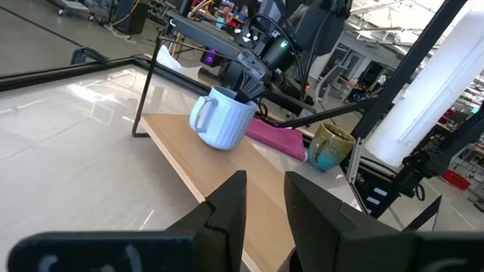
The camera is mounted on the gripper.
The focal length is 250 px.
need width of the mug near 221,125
0.093 meters

